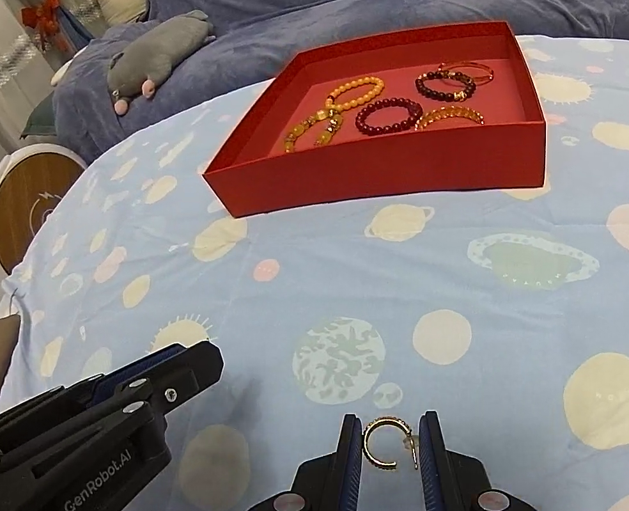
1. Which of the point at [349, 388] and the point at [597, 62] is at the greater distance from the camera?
point at [597, 62]
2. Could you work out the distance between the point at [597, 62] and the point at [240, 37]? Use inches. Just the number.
41.7
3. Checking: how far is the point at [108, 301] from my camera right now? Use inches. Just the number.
13.2
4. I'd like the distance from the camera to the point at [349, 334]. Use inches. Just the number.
8.2
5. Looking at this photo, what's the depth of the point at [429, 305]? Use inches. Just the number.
7.9
